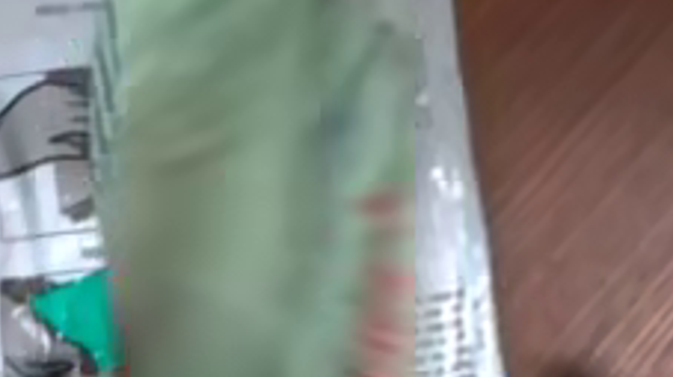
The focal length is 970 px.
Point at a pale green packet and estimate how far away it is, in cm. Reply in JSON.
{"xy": [256, 81], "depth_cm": 22.6}
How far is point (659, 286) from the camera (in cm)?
26.8
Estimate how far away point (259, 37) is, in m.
0.229
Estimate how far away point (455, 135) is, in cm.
25.0
